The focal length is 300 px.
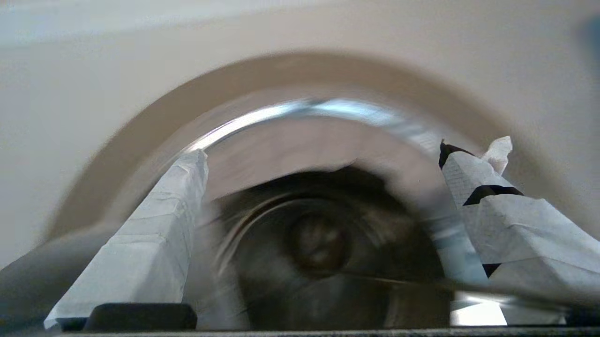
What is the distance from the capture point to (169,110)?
0.200m

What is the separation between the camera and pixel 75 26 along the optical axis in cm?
21.2

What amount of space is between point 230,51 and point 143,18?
0.068 m

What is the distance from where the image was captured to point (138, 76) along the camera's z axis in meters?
0.210

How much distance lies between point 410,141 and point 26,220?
0.241 meters

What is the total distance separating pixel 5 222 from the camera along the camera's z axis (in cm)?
17.8

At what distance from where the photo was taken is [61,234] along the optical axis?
17.6 cm

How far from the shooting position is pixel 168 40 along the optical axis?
0.220 meters

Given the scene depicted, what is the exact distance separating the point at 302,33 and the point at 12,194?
216mm

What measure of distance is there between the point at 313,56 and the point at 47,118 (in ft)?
0.604

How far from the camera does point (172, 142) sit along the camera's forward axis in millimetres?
190

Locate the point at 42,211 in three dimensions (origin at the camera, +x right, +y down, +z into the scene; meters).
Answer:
(-0.157, 0.025, 0.180)

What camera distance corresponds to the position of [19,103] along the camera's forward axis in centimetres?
20.2

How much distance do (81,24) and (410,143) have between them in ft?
0.796

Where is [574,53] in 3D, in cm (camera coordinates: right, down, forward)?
(19.1, -8.1, 21.0)

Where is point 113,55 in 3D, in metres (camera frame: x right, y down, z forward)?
(-0.135, -0.082, 0.215)

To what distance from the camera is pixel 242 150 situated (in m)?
0.191

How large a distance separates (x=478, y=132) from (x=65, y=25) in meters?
0.290
